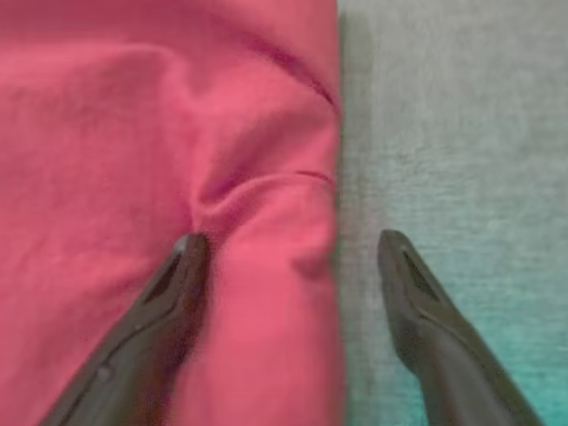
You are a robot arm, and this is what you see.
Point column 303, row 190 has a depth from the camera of 99 millimeters.
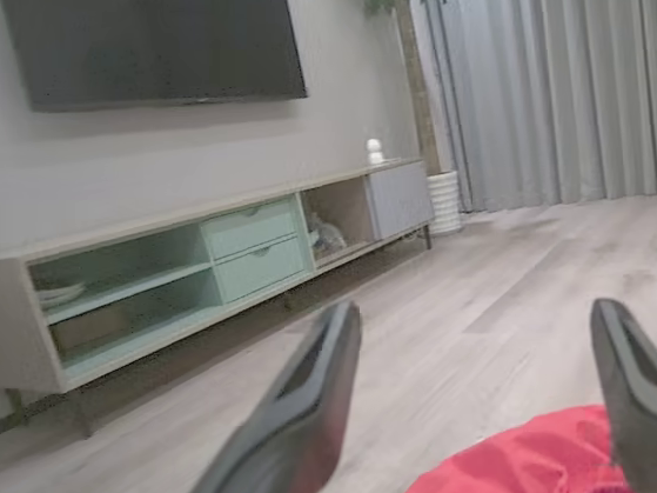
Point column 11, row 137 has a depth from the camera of 1909 millimeters.
